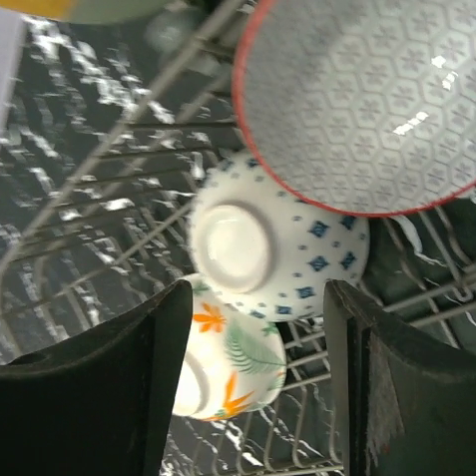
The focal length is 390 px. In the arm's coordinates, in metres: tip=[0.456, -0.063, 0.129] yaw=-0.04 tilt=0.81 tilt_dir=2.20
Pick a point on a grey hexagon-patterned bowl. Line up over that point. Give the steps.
Grey hexagon-patterned bowl: pixel (379, 107)
Where the gripper would land: (331, 246)
Offset right in the picture: about 0.013 m
Offset up in the picture: about 0.071 m
Picture right, in the arm's axes = (cos(yaw), sin(yaw)) = (cos(-0.04), sin(-0.04)) = (0.999, -0.040)
Picture up, in the arm's axes = (-sin(yaw), cos(yaw)) = (0.040, 0.999)
Move = offset right * picture right + offset up * picture up = 0.013 * (0.999, -0.040) + 0.071 * (0.040, 0.999) = (0.016, 0.070) m
New position = tip + move = (0.456, -0.063) + (0.016, 0.070) = (0.472, 0.007) m
Distance to move = sqrt(0.016^2 + 0.070^2) = 0.072 m
Lined up to begin with (within 0.02 m)? 0.072 >= 0.02, so no
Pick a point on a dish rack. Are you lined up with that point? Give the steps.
Dish rack: pixel (115, 214)
Where the gripper would land: (331, 246)
Offset right in the picture: about -0.230 m
Offset up in the picture: about -0.015 m (as if seen from straight overhead; perspective puts the point's pixel above the landing spot)
Picture right, in the arm's axes = (cos(yaw), sin(yaw)) = (cos(-0.04), sin(-0.04)) = (0.999, -0.040)
Picture up, in the arm's axes = (-sin(yaw), cos(yaw)) = (0.040, 0.999)
Move = offset right * picture right + offset up * picture up = -0.230 * (0.999, -0.040) + (-0.015) * (0.040, 0.999) = (-0.230, -0.006) m
New position = tip + move = (0.456, -0.063) + (-0.230, -0.006) = (0.226, -0.069) m
Distance to move = sqrt((-0.230)^2 + (-0.006)^2) = 0.230 m
Lined up (within 0.02 m)? 0.230 >= 0.02, so no
